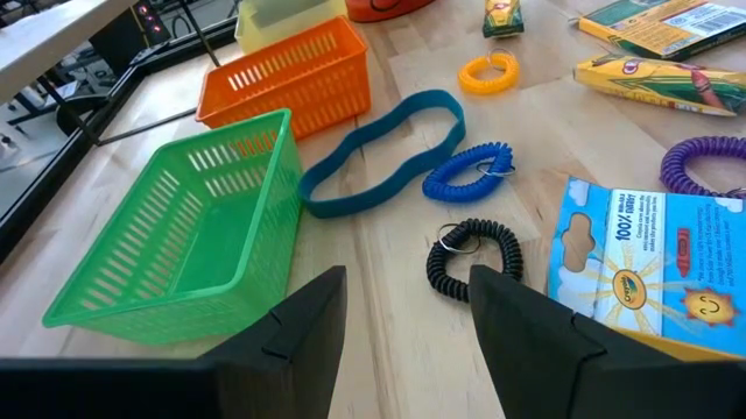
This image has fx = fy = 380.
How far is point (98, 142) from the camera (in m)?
0.491
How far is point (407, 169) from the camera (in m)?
0.259
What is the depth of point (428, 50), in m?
0.394
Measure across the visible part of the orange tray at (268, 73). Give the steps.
Actual size ≈ 13.7 cm
Edges: (207, 125), (365, 58)
Apparent size = √((365 − 207)² + (125 − 58)²) = 172 px
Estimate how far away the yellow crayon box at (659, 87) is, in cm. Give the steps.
Actual size ≈ 2.6 cm
Edges: (657, 104), (664, 61)
Apparent size = √((664 − 657)² + (104 − 61)²) = 44 px
Depth = focal length × actual size ÷ apparent size = 380 × 2.6 ÷ 44 = 22.5 cm
